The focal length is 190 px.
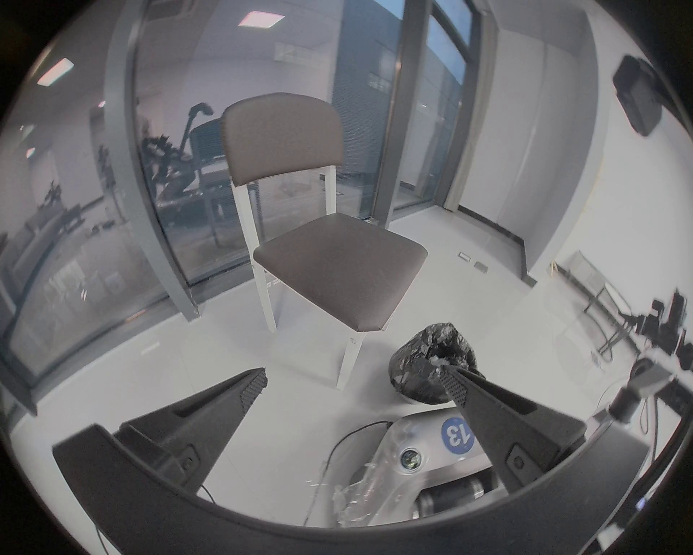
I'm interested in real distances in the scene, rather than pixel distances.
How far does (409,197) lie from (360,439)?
6.788 feet

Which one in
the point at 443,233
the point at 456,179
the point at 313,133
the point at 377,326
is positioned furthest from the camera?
the point at 456,179

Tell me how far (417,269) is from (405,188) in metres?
1.579

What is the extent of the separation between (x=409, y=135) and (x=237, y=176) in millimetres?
1271

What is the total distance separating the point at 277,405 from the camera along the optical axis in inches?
21.33

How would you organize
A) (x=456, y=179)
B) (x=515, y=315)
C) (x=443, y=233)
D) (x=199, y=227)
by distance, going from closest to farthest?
1. (x=199, y=227)
2. (x=515, y=315)
3. (x=443, y=233)
4. (x=456, y=179)

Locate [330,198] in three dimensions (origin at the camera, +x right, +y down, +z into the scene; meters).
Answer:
(-0.057, -0.293, 0.654)

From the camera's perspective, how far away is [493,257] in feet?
5.125

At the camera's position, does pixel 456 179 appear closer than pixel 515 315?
No

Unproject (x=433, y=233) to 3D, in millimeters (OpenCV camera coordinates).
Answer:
(845, -434, 1680)

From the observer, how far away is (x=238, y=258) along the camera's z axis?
3.013 ft

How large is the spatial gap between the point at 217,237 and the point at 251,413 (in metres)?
0.764

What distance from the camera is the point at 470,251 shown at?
1548 mm

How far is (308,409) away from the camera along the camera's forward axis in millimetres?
549

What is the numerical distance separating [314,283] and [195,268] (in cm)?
76.8

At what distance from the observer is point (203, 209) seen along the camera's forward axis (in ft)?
2.166

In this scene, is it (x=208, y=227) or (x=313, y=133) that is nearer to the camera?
(x=313, y=133)

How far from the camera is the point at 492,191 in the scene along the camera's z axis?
6.578ft

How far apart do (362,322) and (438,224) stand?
198.3 cm

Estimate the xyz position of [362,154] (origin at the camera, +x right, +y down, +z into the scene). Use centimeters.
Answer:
(11.3, -83.4, 111.6)

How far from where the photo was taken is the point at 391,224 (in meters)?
1.670

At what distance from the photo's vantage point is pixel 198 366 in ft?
1.865

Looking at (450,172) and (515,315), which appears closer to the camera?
(515,315)
